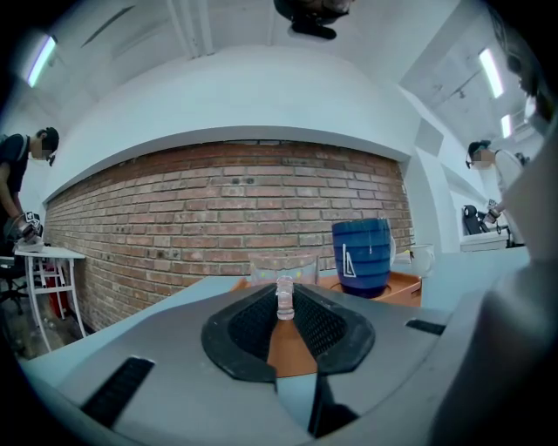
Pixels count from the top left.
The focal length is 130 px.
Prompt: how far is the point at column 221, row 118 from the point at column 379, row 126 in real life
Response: 37 inches

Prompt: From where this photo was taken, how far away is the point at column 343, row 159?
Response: 27 inches

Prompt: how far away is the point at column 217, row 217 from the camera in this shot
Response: 22 inches

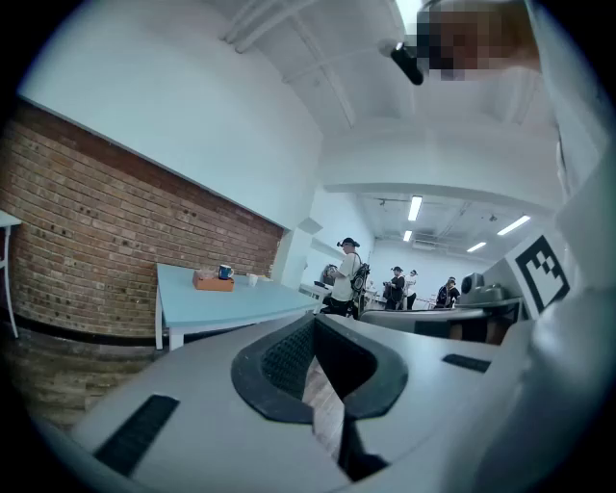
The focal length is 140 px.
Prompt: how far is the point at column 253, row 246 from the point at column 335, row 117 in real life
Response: 81 inches

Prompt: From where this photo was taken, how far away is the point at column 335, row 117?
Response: 65 inches

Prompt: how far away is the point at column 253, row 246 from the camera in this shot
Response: 60 inches

